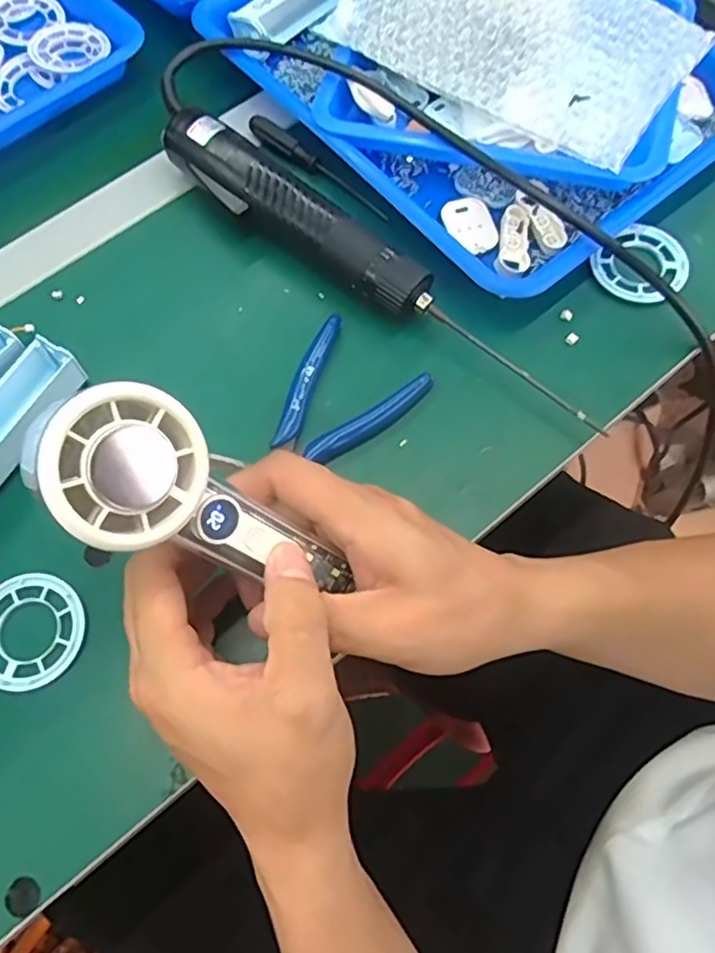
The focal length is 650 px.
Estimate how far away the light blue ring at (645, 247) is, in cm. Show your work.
Opposite edges: (589, 263), (690, 263)
Physical size across the line of sight: about 6.3 cm
Size in pixels = 690 - 589 = 101 px
Depth = focal length * physical size / size in pixels = 650 * 6.3 / 101 = 40.5 cm
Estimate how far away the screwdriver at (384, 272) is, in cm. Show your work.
Opposite edges: (172, 118), (605, 434)
Physical size across the line of sight: about 32.3 cm
Size in pixels = sqrt((605 - 172)^2 + (434 - 118)^2) = 536 px
Depth = focal length * physical size / size in pixels = 650 * 32.3 / 536 = 39.2 cm
